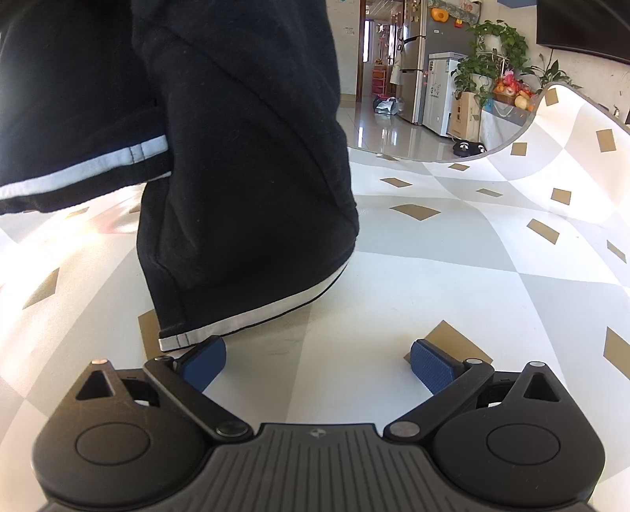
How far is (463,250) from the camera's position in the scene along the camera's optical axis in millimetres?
232

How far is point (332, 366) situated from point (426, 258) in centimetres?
12.2

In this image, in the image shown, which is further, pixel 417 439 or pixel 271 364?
pixel 271 364

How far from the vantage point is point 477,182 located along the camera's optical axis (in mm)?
488

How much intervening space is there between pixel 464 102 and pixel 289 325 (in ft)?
6.83

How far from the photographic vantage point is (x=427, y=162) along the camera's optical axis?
0.62 metres

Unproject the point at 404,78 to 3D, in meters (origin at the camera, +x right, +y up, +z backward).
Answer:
(0.913, 2.030, -2.450)

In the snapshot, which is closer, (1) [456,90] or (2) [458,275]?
(2) [458,275]

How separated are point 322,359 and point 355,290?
0.06 metres

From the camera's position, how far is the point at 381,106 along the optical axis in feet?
9.61

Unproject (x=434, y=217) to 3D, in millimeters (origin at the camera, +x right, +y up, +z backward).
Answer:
(118, 57, -275)

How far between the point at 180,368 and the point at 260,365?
0.07 meters

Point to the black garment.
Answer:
(236,158)

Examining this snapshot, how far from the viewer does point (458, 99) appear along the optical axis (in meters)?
1.61

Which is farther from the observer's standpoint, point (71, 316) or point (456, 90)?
point (456, 90)

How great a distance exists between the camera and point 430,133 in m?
2.18

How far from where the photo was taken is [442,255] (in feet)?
0.74

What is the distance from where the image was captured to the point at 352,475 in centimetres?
4.2
